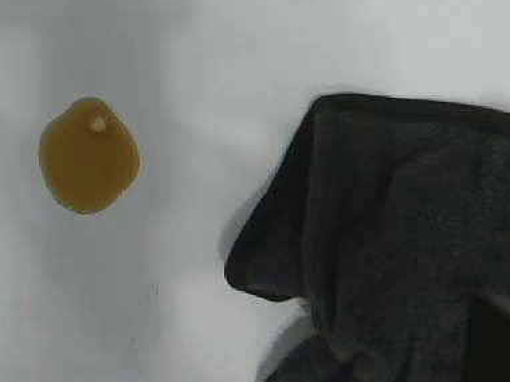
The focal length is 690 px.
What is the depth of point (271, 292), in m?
0.24
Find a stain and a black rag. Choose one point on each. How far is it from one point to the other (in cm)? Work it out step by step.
Stain: at (89, 153), depth ≈ 27.5 cm
Black rag: at (431, 270), depth ≈ 21.5 cm
Difference across the image ≈ 12.3 cm
Depth difference = 27.5 - 21.5 = 6.0 cm
Distance = √(difference across the image² + depth difference²) = √(12.3² + 6.0²) = 13.7 cm
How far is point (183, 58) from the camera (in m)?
0.27
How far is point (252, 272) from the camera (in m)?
0.25
